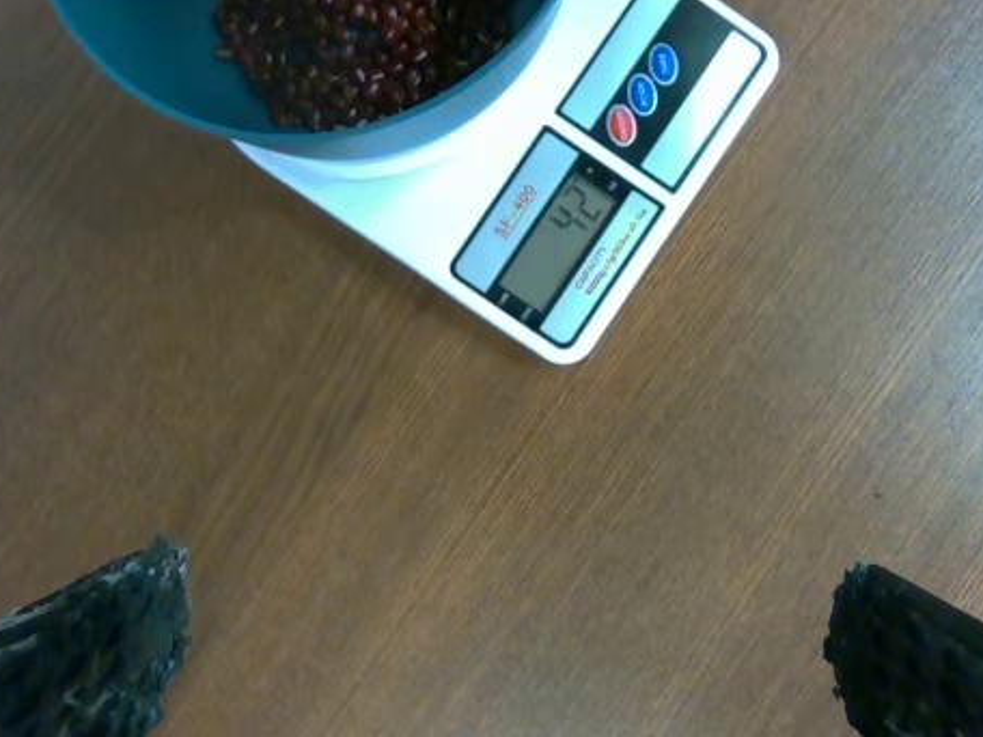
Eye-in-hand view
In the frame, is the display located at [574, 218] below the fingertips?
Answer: no
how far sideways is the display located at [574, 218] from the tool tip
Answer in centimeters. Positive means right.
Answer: 2.1
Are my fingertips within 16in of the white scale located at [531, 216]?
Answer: yes
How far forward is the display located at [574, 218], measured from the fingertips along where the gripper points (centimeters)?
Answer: 19.3
